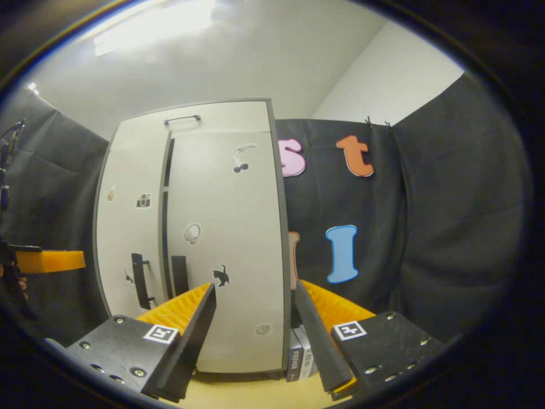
1. Find the distance between the spot at pixel (x=259, y=125) and the camera. Round it.
45 centimeters
2. Camera distance of the spot at pixel (x=175, y=161)? Round it.
40 centimeters
3. What's the z-distance of the spot at pixel (x=150, y=316) from the camera? Round it.
7 centimeters
4. is the spot at pixel (x=189, y=190) further away than 60 centimeters from cam
No
